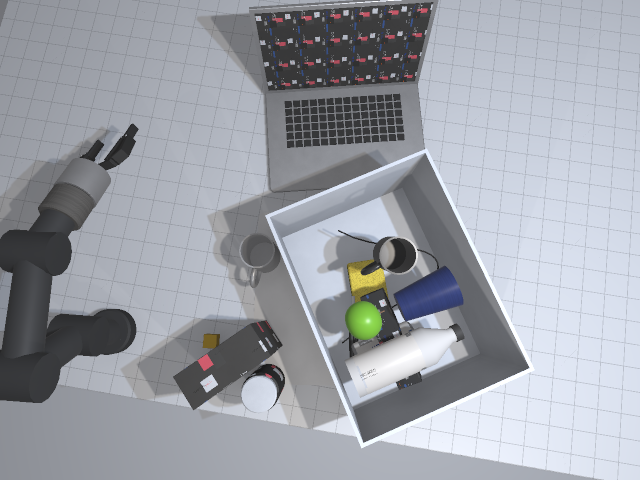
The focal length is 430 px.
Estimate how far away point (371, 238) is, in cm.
93.6
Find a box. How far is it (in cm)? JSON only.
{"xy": [227, 363], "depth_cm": 69.8}
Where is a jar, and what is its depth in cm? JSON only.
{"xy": [262, 388], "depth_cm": 75.0}
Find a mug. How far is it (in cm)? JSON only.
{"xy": [259, 255], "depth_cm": 93.1}
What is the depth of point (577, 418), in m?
0.879
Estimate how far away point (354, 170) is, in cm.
95.1
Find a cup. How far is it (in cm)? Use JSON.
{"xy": [429, 295], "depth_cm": 75.0}
